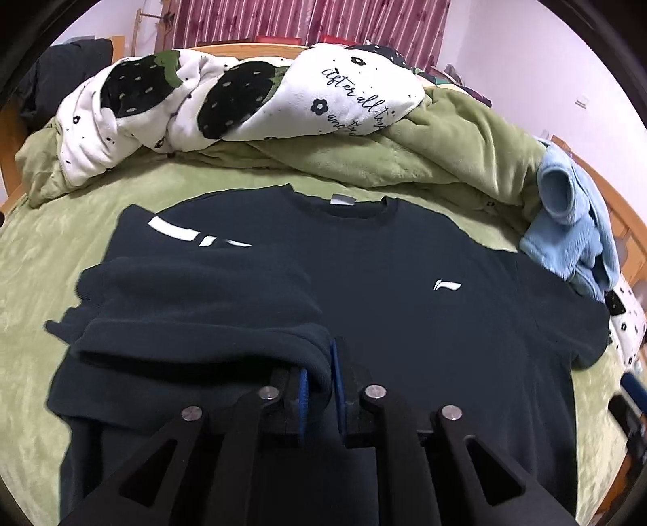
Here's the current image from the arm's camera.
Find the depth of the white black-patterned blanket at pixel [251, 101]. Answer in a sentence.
Seen from the camera, the white black-patterned blanket at pixel [251, 101] lies at a depth of 286mm.
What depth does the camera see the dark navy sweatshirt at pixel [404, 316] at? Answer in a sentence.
Looking through the camera, the dark navy sweatshirt at pixel [404, 316] is about 231mm away.
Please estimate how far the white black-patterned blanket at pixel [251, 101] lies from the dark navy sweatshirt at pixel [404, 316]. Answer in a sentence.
A straight line from the white black-patterned blanket at pixel [251, 101] to the dark navy sweatshirt at pixel [404, 316] would be 355mm long.
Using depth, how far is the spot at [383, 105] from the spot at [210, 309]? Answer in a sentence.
The straight-line distance between the spot at [383, 105] and the spot at [210, 309] is 380mm.
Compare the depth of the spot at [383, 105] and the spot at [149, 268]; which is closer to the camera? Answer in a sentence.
Weighing the spot at [383, 105] against the spot at [149, 268] for camera distance, the nearer is the spot at [149, 268].
